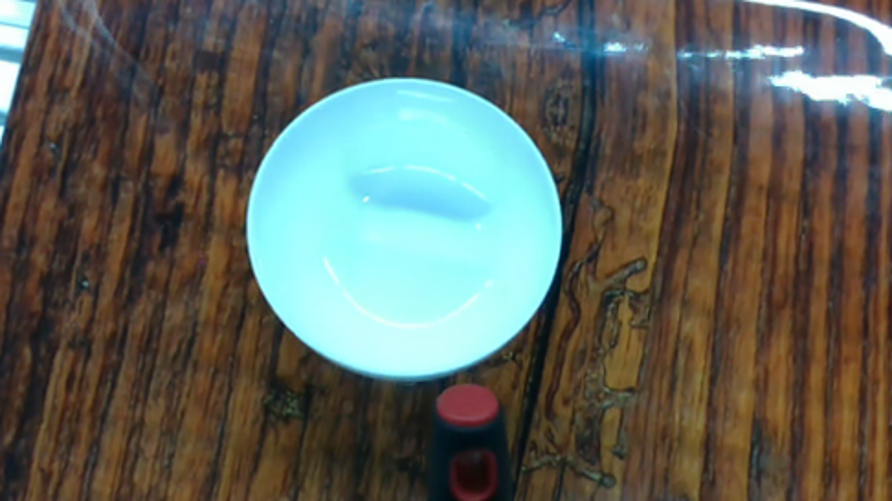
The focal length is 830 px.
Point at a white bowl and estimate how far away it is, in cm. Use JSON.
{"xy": [404, 210], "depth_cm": 47.3}
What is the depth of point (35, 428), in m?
0.448
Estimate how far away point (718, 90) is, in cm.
51.8
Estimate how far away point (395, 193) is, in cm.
47.2
